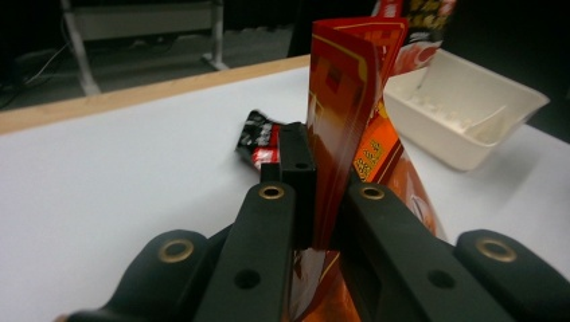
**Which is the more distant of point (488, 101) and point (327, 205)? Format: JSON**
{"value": "point (488, 101)"}

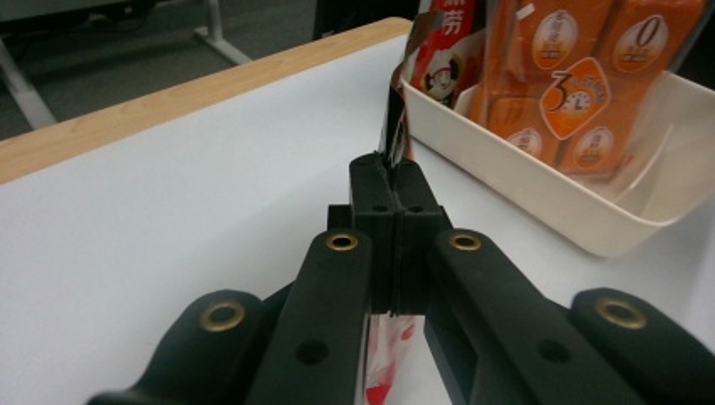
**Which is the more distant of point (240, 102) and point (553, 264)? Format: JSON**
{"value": "point (240, 102)"}

